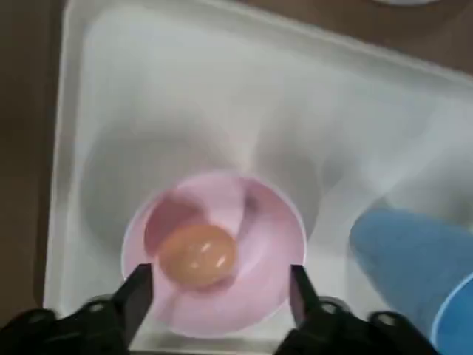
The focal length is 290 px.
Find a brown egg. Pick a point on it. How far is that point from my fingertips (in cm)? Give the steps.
Where the fingertips would meet: at (222, 274), depth: about 15.6 cm
Brown egg: at (197, 255), depth: about 20.3 cm
Forward = object depth - fingertip depth = 20.3 - 15.6 = 4.7 cm
Right of the fingertips: about -2.0 cm
Down from the fingertips: about 0.2 cm
Total distance = sqrt(forward^2 + right^2 + down^2) = sqrt(4.7^2 + (-2.0)^2 + 0.2^2) = 5.1 cm
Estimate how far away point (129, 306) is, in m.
0.11
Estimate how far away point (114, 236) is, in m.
0.21
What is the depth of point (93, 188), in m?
0.20
